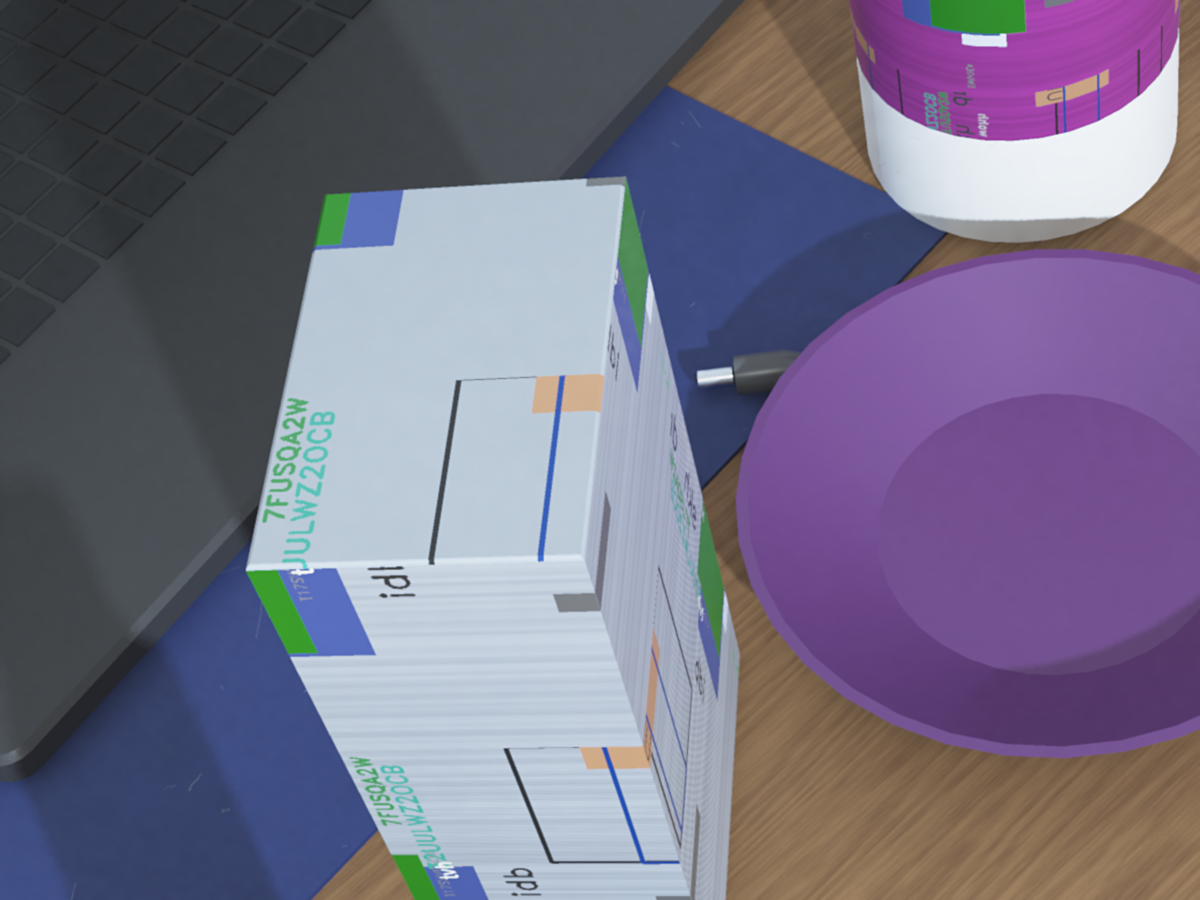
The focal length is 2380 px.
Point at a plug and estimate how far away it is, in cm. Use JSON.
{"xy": [748, 372], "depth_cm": 63.7}
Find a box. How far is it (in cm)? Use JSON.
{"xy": [503, 547], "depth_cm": 41.0}
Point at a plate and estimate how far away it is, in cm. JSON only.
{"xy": [993, 504], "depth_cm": 60.6}
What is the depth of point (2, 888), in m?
0.591
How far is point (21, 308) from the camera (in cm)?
69.6
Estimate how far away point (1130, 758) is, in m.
0.561
